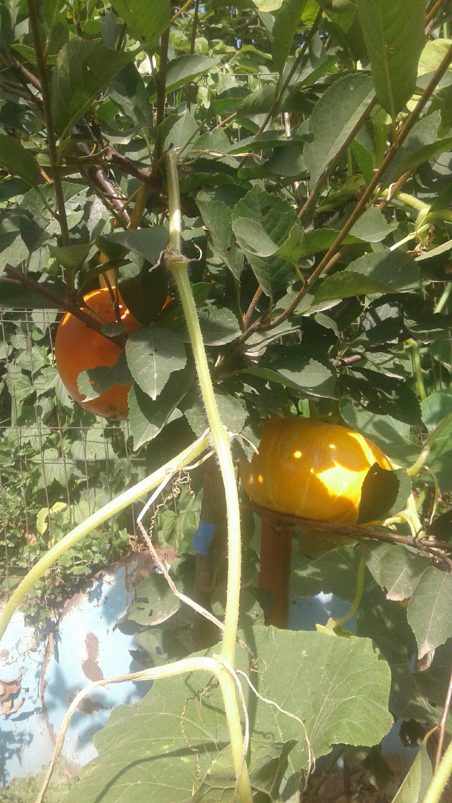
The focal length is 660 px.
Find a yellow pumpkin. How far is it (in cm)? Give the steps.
Pixel: (309, 470)
Edge pixels: (240, 468), (388, 470)
Size in the image = sqrt((388 - 240)^2 + (470 - 468)^2) = 148 px
Physical size ≈ 19.1 cm
Distance from the camera = focal length * physical size / size in the image = 660 * 19.1 / 148 = 85.2 cm
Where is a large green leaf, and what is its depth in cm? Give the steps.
Pixel: (335, 119)
Edge pixels: (310, 184), (361, 72)
Size in the image = sqrt((361 - 310)^2 + (184 - 72)^2) = 123 px
Physical size ≈ 11.5 cm
Distance from the camera = focal length * physical size / size in the image = 660 * 11.5 / 123 = 61.7 cm
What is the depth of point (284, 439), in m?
0.864
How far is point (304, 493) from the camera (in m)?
0.838
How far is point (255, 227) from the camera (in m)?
0.599
